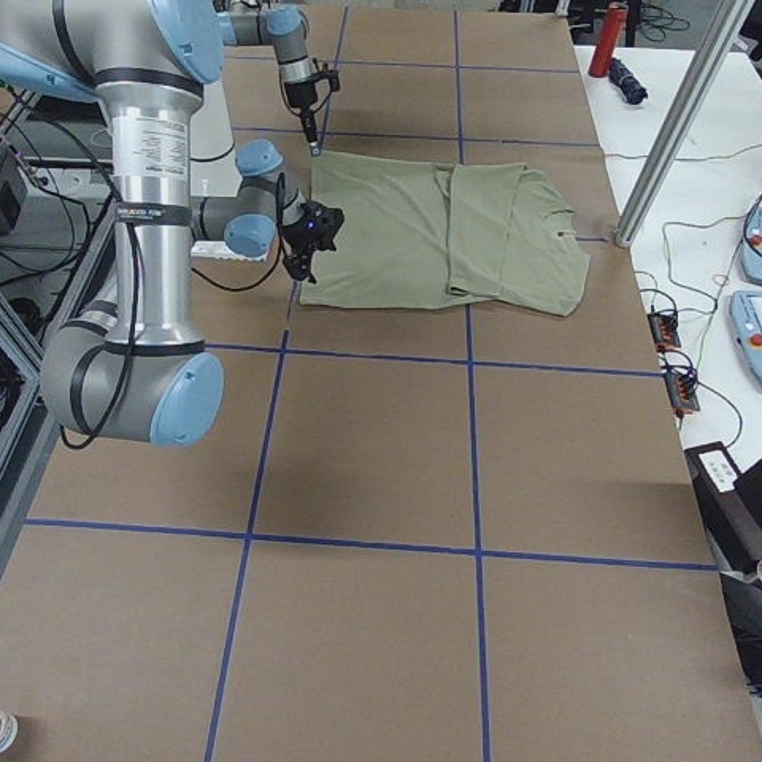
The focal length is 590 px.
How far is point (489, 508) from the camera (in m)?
1.049
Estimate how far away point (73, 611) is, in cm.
95.1
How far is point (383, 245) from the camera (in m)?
1.445
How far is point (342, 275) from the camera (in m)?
1.371
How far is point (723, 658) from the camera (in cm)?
91.1
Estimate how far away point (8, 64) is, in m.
0.636
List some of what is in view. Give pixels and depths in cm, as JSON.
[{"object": "dark blue folded umbrella", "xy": [621, 78], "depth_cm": 201.8}, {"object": "red water bottle", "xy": [607, 43], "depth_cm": 198.9}]
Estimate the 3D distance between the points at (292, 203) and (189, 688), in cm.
81.1
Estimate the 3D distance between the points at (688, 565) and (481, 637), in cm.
37.5
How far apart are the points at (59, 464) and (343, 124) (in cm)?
121.6
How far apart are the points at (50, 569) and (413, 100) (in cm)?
158.6
